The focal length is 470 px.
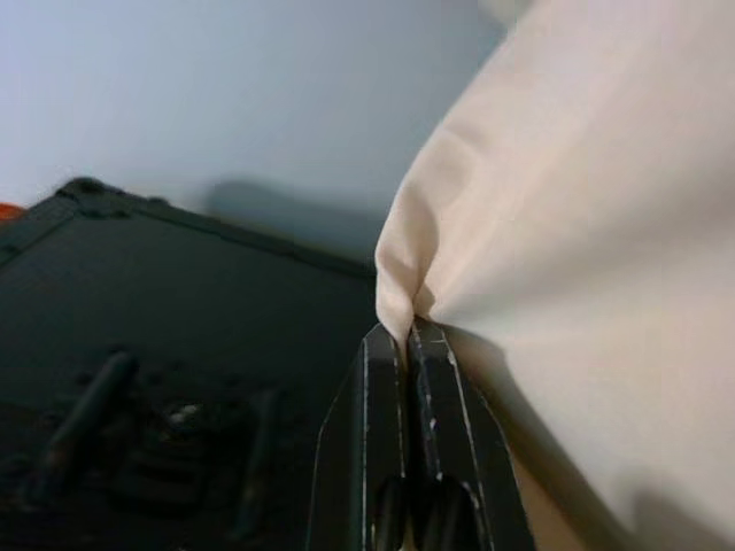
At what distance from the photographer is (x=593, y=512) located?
0.076 meters

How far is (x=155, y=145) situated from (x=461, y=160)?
381 mm

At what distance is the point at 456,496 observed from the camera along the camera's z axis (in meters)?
0.064

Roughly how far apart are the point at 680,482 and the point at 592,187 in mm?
48

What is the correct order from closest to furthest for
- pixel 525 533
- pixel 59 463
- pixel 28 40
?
pixel 525 533 < pixel 59 463 < pixel 28 40

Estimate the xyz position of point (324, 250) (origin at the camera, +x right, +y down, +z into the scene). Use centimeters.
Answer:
(-4.8, -2.7, 48.6)

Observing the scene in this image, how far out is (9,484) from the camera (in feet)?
0.662

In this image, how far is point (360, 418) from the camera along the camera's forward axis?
0.072 meters

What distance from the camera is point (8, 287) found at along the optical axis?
31.2cm

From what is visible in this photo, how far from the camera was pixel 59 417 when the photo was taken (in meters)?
0.234

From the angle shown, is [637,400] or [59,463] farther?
[59,463]

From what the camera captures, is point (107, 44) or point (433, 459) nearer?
point (433, 459)

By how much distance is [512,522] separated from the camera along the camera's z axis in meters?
0.060

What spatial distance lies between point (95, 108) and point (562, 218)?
0.426 m

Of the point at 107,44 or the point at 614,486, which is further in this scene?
the point at 107,44

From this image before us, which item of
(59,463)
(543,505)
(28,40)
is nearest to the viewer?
(543,505)

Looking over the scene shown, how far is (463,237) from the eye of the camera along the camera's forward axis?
99 millimetres

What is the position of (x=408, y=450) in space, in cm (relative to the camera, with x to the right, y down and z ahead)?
(0.6, 2.6, 7.0)

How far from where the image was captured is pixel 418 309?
102 mm

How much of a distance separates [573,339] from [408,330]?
31 mm

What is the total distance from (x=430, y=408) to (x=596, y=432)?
29 millimetres

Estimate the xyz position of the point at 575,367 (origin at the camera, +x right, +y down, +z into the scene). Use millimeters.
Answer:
(36, 16, 81)
